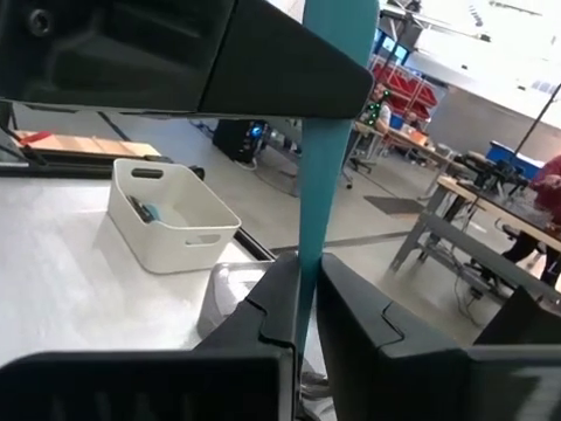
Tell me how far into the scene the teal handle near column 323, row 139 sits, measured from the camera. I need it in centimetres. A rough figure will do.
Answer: That's 9 centimeters.
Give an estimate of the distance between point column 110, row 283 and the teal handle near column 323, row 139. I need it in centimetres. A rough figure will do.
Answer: Around 45 centimeters.
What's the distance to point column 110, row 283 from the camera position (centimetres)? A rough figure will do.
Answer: Point column 110, row 283 sits about 46 centimeters away.
